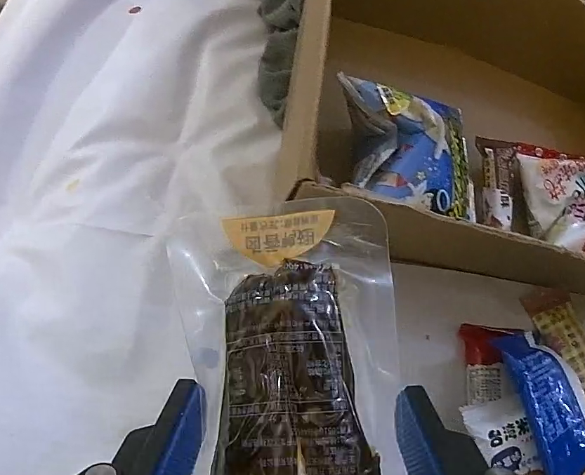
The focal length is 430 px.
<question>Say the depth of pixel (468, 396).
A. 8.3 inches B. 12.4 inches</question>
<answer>A</answer>
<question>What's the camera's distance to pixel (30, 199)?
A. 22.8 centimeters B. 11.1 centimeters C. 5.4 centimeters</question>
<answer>A</answer>
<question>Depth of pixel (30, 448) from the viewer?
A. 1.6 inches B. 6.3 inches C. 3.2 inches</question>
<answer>B</answer>
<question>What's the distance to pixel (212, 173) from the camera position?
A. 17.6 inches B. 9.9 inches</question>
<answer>B</answer>
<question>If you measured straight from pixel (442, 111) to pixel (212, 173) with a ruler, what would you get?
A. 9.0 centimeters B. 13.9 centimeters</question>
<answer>B</answer>
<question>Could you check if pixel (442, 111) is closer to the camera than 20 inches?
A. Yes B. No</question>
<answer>A</answer>
